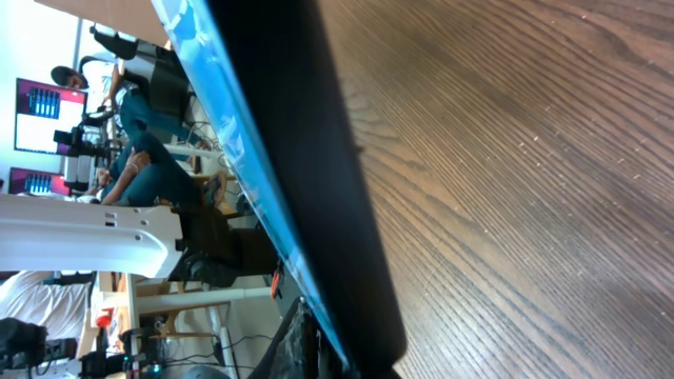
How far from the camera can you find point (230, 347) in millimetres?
2347

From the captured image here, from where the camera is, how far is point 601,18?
23.0 cm

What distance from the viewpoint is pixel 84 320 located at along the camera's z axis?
1.747m

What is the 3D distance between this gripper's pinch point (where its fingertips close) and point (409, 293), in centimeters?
25.2

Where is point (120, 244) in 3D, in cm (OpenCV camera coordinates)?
(-20.3, 5.4, 32.3)

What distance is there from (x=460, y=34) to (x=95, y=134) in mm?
2591

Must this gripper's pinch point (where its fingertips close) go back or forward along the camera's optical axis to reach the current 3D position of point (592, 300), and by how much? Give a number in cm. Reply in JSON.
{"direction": "forward", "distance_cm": 12.3}

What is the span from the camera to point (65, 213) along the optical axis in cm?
30.3

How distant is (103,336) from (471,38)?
183.5 cm

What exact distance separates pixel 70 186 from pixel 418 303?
2543 millimetres

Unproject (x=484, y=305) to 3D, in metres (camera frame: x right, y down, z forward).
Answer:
(0.120, 0.094, 0.271)

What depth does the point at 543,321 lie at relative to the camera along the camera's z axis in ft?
0.778

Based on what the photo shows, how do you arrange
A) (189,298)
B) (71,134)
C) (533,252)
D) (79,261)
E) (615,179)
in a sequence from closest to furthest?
(615,179), (533,252), (79,261), (189,298), (71,134)

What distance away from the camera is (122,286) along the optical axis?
4.788ft

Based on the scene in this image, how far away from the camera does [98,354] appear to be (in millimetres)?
1189

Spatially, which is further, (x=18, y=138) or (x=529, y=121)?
(x=18, y=138)

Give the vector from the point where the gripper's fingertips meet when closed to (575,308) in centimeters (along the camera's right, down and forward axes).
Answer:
(16.0, 4.5, 12.9)

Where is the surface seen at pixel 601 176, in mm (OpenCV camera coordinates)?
(174, -7, 220)

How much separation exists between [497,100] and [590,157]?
8.3cm

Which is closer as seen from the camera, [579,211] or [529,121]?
[579,211]

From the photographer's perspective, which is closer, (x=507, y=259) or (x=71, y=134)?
(x=507, y=259)

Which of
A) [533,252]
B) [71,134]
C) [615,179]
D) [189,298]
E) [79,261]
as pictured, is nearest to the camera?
[615,179]

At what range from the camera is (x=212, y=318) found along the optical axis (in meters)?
2.623

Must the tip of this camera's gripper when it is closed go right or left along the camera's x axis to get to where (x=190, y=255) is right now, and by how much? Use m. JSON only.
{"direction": "left", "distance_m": 0.151}

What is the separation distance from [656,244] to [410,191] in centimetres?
18.3

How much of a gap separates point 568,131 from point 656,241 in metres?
0.085

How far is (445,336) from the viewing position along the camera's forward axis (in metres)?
0.293
